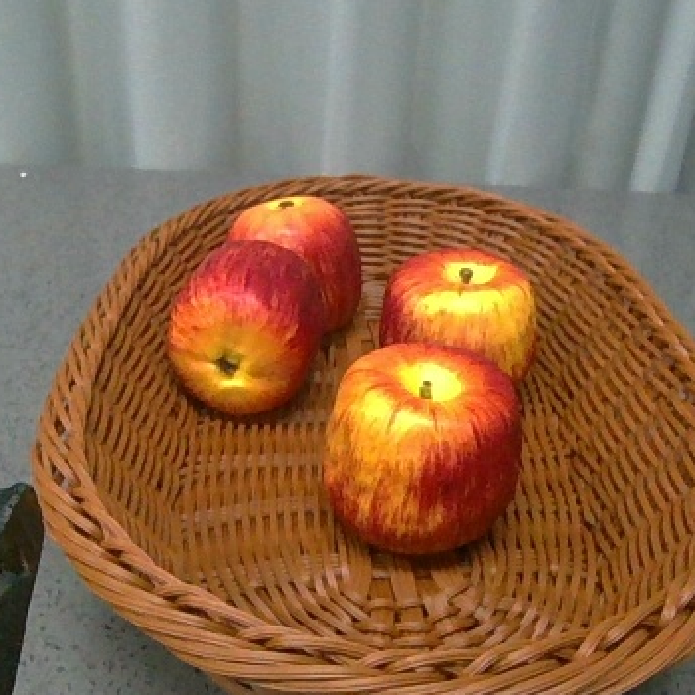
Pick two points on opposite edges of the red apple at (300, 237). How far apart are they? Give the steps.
Real size ≈ 6.6 cm
Opposite edges: (263, 203), (359, 292)
Apparent size = sqrt((359 - 263)^2 + (292 - 203)^2) = 131 px
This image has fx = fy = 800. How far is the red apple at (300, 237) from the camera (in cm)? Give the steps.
Distance from the camera = focal length * real size / apparent size = 800 * 6.6 / 131 = 40.3 cm
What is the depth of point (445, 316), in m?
0.324
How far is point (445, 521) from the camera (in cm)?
25.6
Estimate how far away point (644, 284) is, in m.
0.351
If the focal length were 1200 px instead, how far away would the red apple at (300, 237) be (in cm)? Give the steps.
Distance from the camera = focal length * real size / apparent size = 1200 * 6.6 / 131 = 60.5 cm
